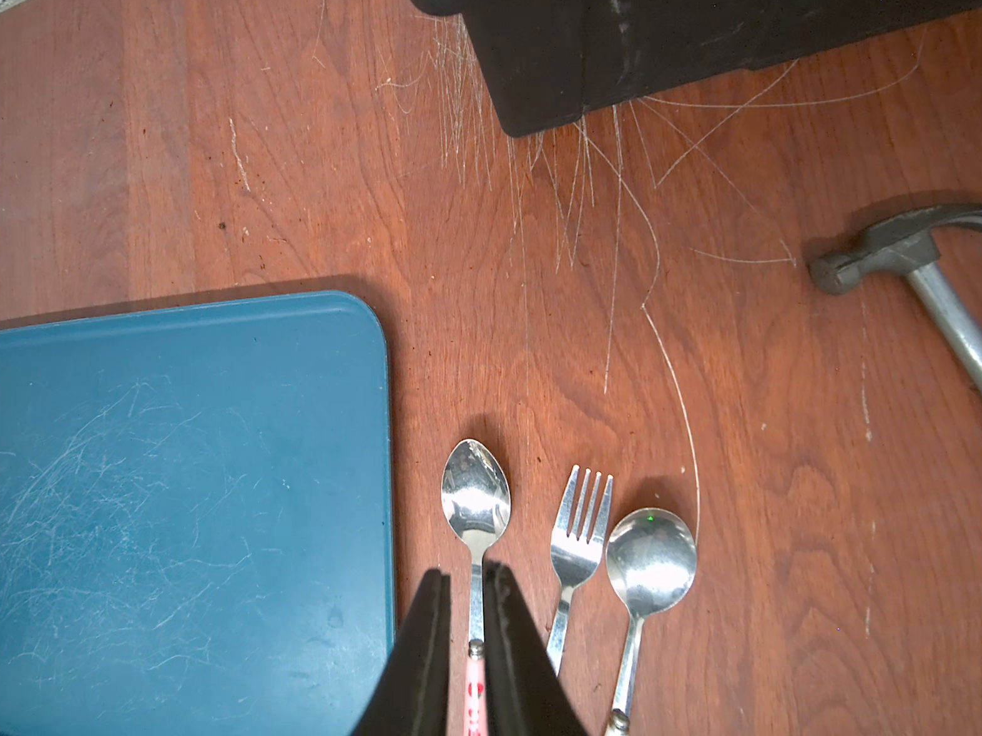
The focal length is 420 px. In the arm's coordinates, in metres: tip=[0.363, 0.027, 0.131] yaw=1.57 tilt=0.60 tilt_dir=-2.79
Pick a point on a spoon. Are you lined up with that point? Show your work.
Spoon: at (476, 497)
Spot straight below the gripper: (532, 490)
Gap right in the picture ≈ -0.026 m
Gap up in the picture ≈ -0.002 m
Picture right, in the arm's axes = (cos(yaw), sin(yaw)) = (cos(1.57), sin(1.57)) = (0.001, 1.000)
Picture up, in the arm's axes = (-sin(yaw), cos(yaw)) = (-1.000, 0.001)
Move = gap right × picture right + gap up × picture up = -0.026 × (0.001, 1.000) + (-0.002) × (-1.000, 0.001) = (0.002, -0.026) m
Target = tip + move = (0.363, 0.027) + (0.002, -0.026) = (0.365, 0.001) m
Distance to move = √(0.002² + (-0.026)²) = 0.026 m
Lined up (within 0.02 m)? 0.026 ≥ 0.02, so no
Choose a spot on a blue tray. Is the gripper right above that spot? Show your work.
Blue tray: at (160, 578)
Spot straight below the gripper: (532, 490)
Gap right in the picture ≈ -0.230 m
Gap up in the picture ≈ -0.061 m
Picture right, in the arm's axes = (cos(yaw), sin(yaw)) = (cos(1.57), sin(1.57)) = (0.001, 1.000)
Picture up, in the arm's axes = (-sin(yaw), cos(yaw)) = (-1.000, 0.001)
Move = gap right × picture right + gap up × picture up = -0.230 × (0.001, 1.000) + (-0.061) × (-1.000, 0.001) = (0.061, -0.230) m
Target = tip + move = (0.363, 0.027) + (0.061, -0.230) = (0.424, -0.203) m
Distance to move = √(0.061² + (-0.230)²) = 0.238 m
Lined up (within 0.02 m)? 0.238 ≥ 0.02, so no
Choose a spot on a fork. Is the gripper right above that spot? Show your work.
Fork: at (575, 544)
Spot straight below the gripper: (532, 490)
Gap right in the picture ≈ 0.020 m
Gap up in the picture ≈ -0.021 m
Picture right, in the arm's axes = (cos(yaw), sin(yaw)) = (cos(1.57), sin(1.57)) = (0.001, 1.000)
Picture up, in the arm's axes = (-sin(yaw), cos(yaw)) = (-1.000, 0.001)
Move = gap right × picture right + gap up × picture up = 0.020 × (0.001, 1.000) + (-0.021) × (-1.000, 0.001) = (0.021, 0.020) m
Target = tip + move = (0.363, 0.027) + (0.021, 0.020) = (0.384, 0.047) m
Distance to move = √(0.021² + 0.020²) = 0.029 m
Lined up (within 0.02 m)? 0.029 ≥ 0.02, so no
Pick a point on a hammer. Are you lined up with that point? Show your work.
Hammer: at (896, 248)
Spot straight below the gripper: (532, 490)
Gap right in the picture ≈ 0.145 m
Gap up in the picture ≈ 0.097 m
Picture right, in the arm's axes = (cos(yaw), sin(yaw)) = (cos(1.57), sin(1.57)) = (0.001, 1.000)
Picture up, in the arm's axes = (-sin(yaw), cos(yaw)) = (-1.000, 0.001)
Move = gap right × picture right + gap up × picture up = 0.145 × (0.001, 1.000) + 0.097 × (-1.000, 0.001) = (-0.097, 0.145) m
Target = tip + move = (0.363, 0.027) + (-0.097, 0.145) = (0.266, 0.172) m
Distance to move = √((-0.097)² + 0.145²) = 0.174 m
Lined up (within 0.02 m)? 0.174 ≥ 0.02, so no
